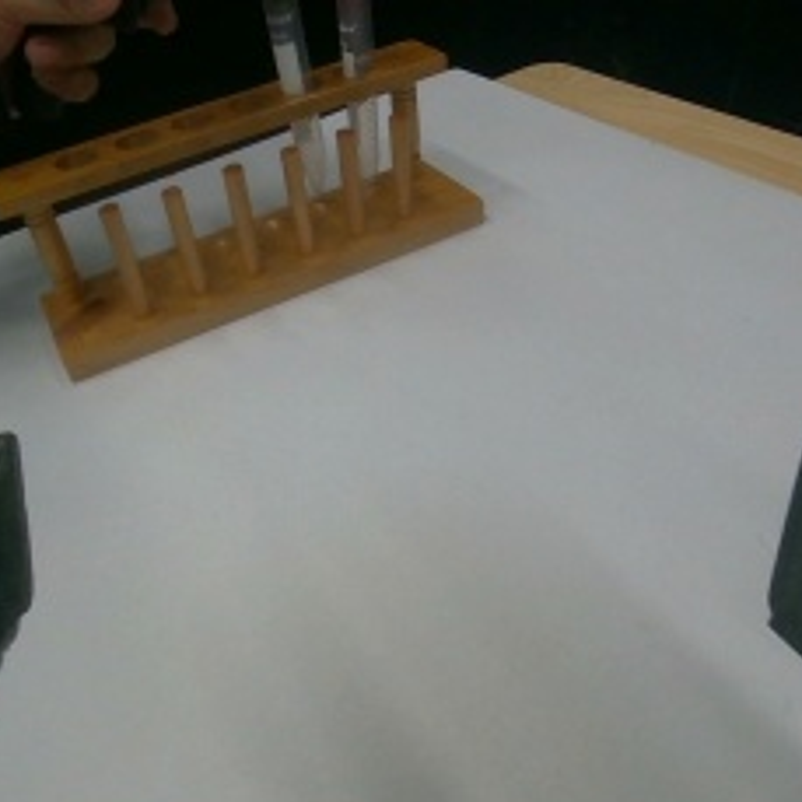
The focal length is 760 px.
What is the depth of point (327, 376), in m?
0.35
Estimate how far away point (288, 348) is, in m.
0.37
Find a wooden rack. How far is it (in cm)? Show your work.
Position in the image: (127, 309)
Opposite edges: (207, 104), (279, 298)
Size in pixels = sqrt((279 - 207)^2 + (298 - 104)^2) = 207 px
Physical size ≈ 10.3 cm
Depth = focal length * physical size / size in pixels = 760 * 10.3 / 207 = 37.8 cm
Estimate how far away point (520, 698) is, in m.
0.23
